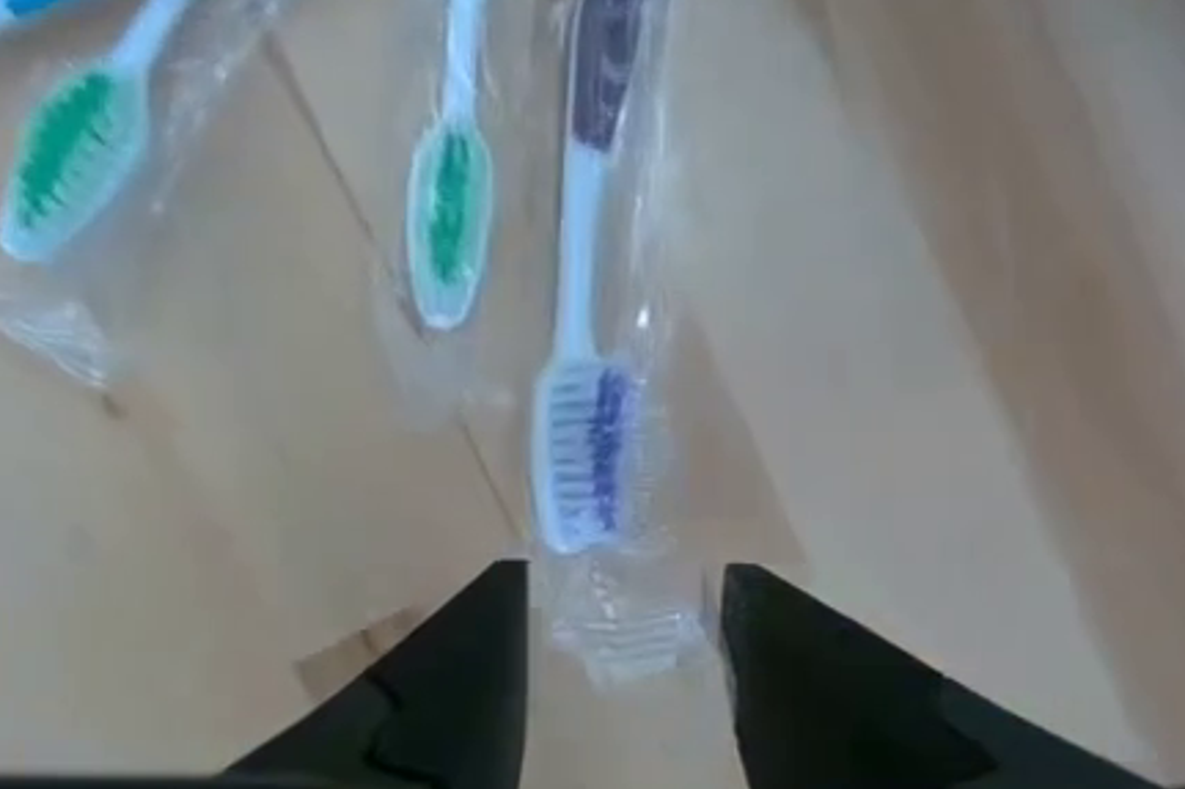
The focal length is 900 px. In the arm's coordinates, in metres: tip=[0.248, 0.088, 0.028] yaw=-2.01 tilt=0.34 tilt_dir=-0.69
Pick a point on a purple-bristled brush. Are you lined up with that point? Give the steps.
Purple-bristled brush: at (584, 443)
Spot straight below the gripper: (584, 549)
Gap right in the image ≈ -0.001 m
Gap up in the image ≈ 0.018 m
Image right, in the arm's axes = (cos(yaw), sin(yaw)) = (cos(-2.01), sin(-2.01)) = (-0.425, -0.905)
Image up, in the arm's axes = (-sin(yaw), cos(yaw)) = (0.905, -0.425)
Move = gap right × image right + gap up × image up = -0.001 × (-0.425, -0.905) + 0.018 × (0.905, -0.425) = (0.017, -0.007) m
Goal = tip + move = (0.248, 0.088) + (0.017, -0.007) = (0.265, 0.081) m
Distance to move = √(0.017² + (-0.007)²) = 0.018 m
Lined up (within 0.02 m)? 0.018 < 0.02, so yes
